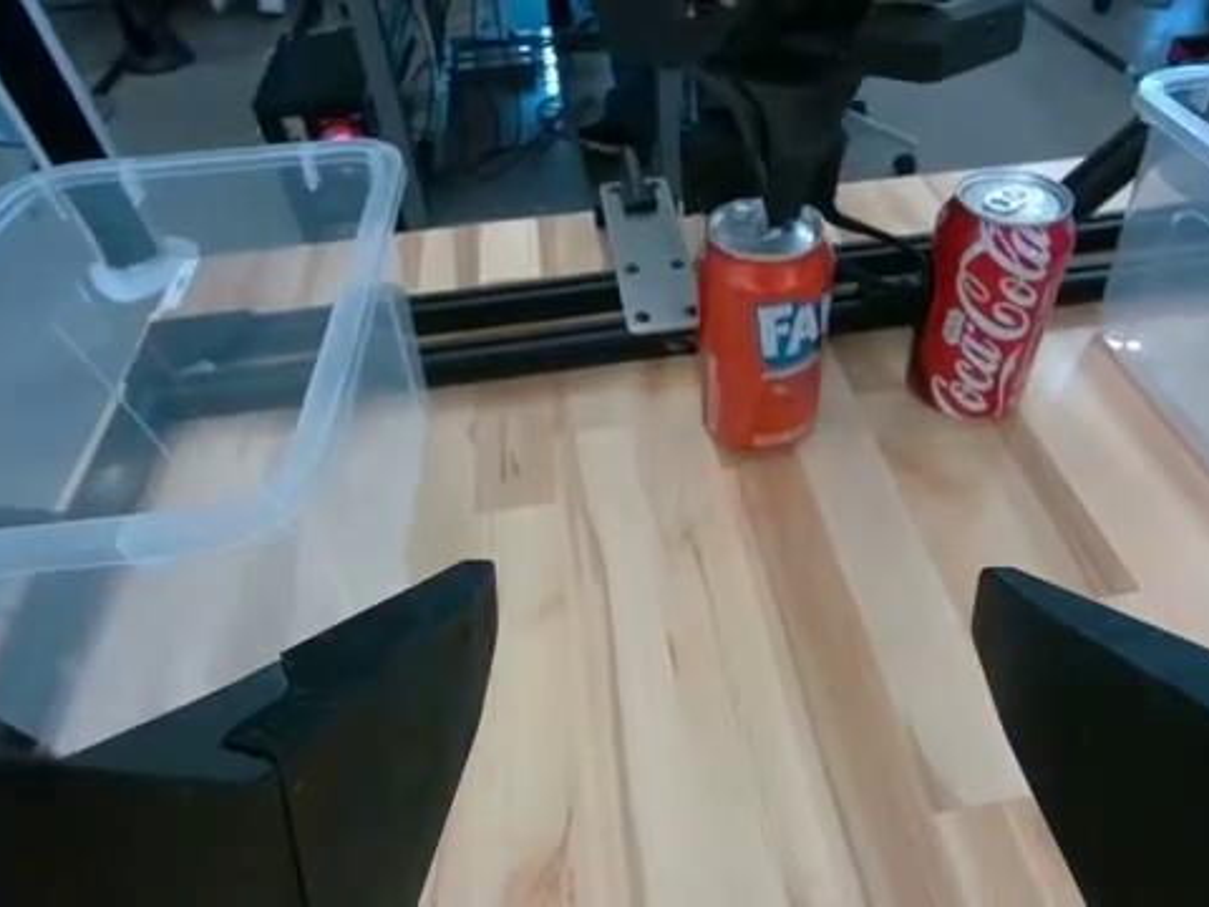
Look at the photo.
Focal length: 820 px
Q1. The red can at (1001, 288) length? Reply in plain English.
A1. A ruler laid along the red can at (1001, 288) would read about 129 mm.

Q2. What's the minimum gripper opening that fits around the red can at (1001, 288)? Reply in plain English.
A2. The true width of the red can at (1001, 288) is 61 mm.

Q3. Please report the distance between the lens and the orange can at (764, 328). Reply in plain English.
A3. The scene depth at the orange can at (764, 328) is 388 mm.

